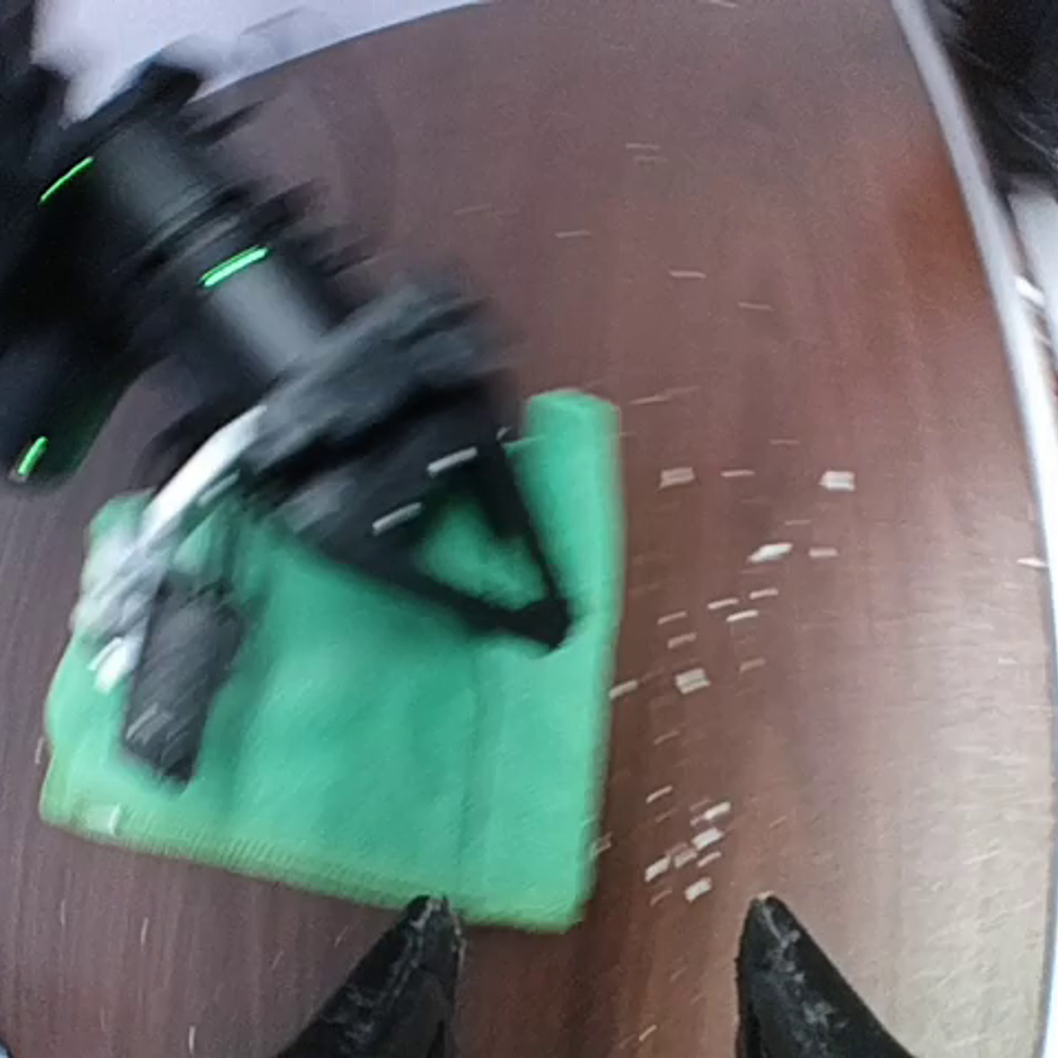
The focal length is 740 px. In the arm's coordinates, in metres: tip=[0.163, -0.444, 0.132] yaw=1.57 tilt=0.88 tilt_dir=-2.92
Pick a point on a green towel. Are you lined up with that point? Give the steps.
Green towel: pixel (393, 754)
Going straight down, the gripper lands at: (698, 900)
Gap right in the image ≈ -0.096 m
Gap up in the image ≈ 0.044 m
Image right, in the arm's axes = (cos(yaw), sin(yaw)) = (cos(1.57), sin(1.57)) = (0.001, 1.000)
Image up, in the arm's axes = (-sin(yaw), cos(yaw)) = (-1.000, 0.001)
Move = gap right × image right + gap up × image up = -0.096 × (0.001, 1.000) + 0.044 × (-1.000, 0.001) = (-0.044, -0.096) m
New position = tip + move = (0.163, -0.444) + (-0.044, -0.096) = (0.119, -0.540) m
Distance to move = √((-0.044)² + (-0.096)²) = 0.106 m
Lined up (within 0.02 m)? 0.106 ≥ 0.02, so no
